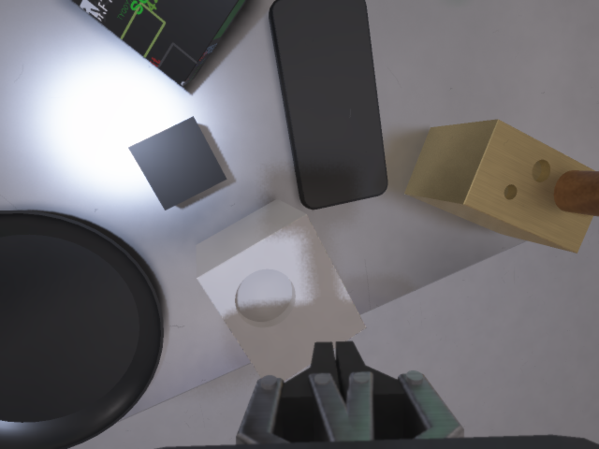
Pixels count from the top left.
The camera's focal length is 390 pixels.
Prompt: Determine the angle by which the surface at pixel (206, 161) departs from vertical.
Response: 90 deg

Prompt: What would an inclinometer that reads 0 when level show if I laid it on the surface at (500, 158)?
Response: 0 deg

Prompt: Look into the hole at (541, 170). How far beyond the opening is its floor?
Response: 0.7 cm

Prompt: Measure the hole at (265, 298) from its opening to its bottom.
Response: 0.8 cm

